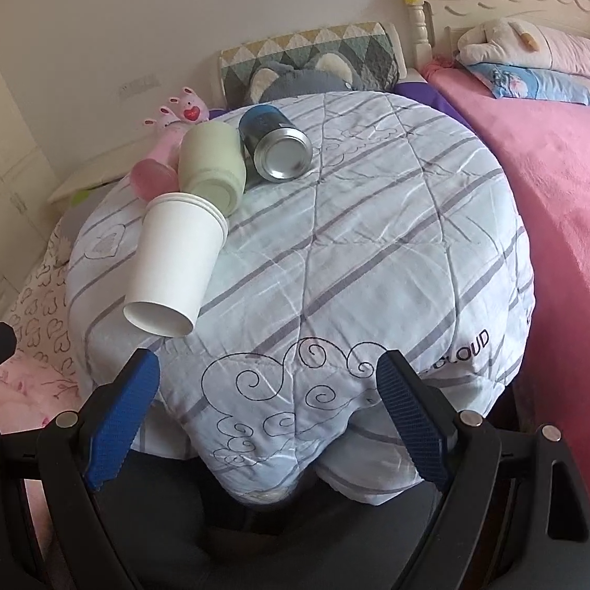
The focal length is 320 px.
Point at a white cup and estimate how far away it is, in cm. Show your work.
Pixel: (183, 233)
Edges: (153, 333), (194, 195)
Apparent size = √((194 − 153)² + (333 − 195)²) = 144 px
True size ≈ 10.9 cm
Distance from the camera = focal length × true size ÷ apparent size = 320 × 10.9 ÷ 144 = 24.2 cm
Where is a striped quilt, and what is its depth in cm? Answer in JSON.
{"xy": [397, 245], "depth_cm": 22.7}
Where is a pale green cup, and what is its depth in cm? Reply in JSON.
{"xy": [212, 170], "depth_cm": 28.8}
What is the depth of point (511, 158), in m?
0.51
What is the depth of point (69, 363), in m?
0.84
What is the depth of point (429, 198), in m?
0.25
